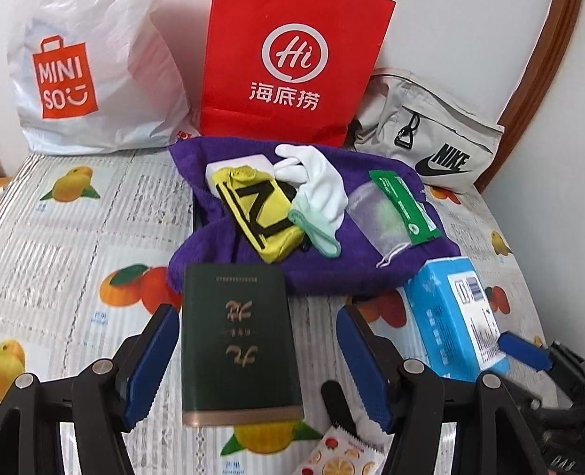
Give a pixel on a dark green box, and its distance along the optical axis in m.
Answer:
(237, 336), 0.183 m

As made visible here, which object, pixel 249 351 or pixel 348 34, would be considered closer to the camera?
pixel 249 351

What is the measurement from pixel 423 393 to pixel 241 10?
380 mm

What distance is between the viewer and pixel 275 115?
15.31 inches

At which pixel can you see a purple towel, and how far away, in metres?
[310, 256], 0.308 metres

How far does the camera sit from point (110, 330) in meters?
0.207

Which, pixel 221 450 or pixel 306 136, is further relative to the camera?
pixel 306 136

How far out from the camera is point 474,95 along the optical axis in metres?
0.521

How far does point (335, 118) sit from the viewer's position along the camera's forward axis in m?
0.401

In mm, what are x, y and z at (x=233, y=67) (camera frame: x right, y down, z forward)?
(-71, -221, 323)

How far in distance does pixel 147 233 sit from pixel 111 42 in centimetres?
21.0

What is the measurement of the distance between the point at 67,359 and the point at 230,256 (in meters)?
0.184

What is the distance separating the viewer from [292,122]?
1.312 feet

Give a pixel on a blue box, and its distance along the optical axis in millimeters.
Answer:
(456, 317), 257 millimeters

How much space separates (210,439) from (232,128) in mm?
390

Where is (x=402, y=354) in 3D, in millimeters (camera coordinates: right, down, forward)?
(123, 126, 281)

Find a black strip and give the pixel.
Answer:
[340, 402]

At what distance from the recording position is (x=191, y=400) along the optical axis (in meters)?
0.149

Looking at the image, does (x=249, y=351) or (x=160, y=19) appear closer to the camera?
(x=249, y=351)

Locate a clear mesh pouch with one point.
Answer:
(376, 219)

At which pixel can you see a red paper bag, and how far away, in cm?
[291, 59], 32.2 cm

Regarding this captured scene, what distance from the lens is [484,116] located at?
0.457 meters

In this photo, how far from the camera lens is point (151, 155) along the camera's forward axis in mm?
348
